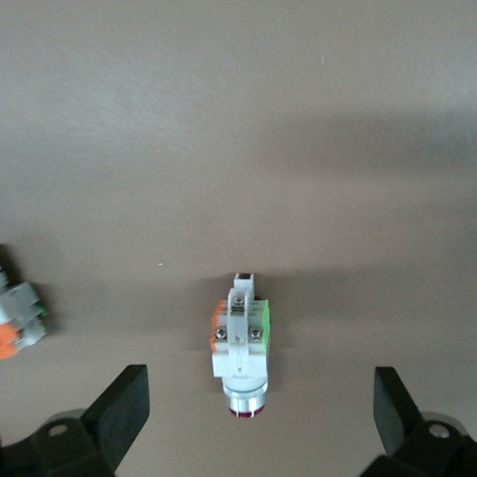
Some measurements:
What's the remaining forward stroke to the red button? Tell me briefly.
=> That'd be 1.7 inches.
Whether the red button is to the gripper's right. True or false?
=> False
